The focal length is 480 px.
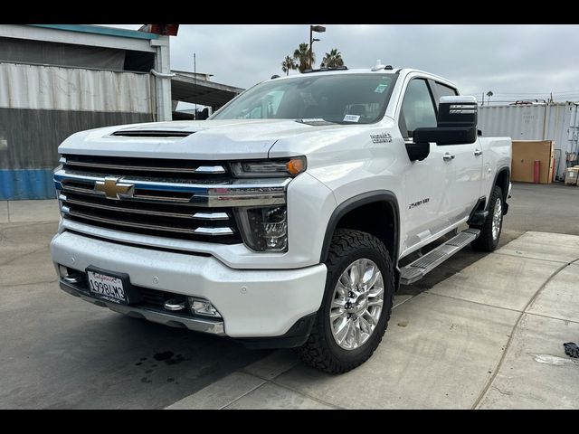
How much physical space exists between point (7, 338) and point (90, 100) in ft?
30.9

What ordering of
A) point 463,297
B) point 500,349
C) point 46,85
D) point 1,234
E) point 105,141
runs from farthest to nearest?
point 46,85, point 1,234, point 463,297, point 500,349, point 105,141

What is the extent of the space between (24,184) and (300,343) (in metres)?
11.1

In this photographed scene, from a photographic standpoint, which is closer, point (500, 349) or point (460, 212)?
point (500, 349)

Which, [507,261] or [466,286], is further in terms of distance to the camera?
[507,261]

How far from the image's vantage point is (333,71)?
168 inches

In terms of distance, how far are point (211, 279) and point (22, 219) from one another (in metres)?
7.96

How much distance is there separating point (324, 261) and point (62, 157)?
195cm

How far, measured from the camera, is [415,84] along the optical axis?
13.7 ft

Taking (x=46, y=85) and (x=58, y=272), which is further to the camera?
(x=46, y=85)

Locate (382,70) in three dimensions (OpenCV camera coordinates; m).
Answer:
(0.78, -1.23, 4.04)

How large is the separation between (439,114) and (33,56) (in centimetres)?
1155

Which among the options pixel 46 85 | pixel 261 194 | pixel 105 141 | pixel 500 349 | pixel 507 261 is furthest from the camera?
pixel 46 85

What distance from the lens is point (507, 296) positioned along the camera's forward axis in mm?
4531

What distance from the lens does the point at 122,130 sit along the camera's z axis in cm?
305

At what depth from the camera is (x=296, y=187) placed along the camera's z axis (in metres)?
2.43

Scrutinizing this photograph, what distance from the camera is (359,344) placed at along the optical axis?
10.1 feet

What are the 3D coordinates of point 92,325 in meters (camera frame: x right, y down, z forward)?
(-1.62, 0.89, 3.95)

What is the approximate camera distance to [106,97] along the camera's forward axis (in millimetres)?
12000

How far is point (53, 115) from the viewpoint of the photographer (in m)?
11.5

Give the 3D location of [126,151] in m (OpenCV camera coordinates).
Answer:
(-0.92, -0.37, 2.69)

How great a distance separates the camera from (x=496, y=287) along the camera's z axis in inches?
188

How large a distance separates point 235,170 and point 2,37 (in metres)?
11.7
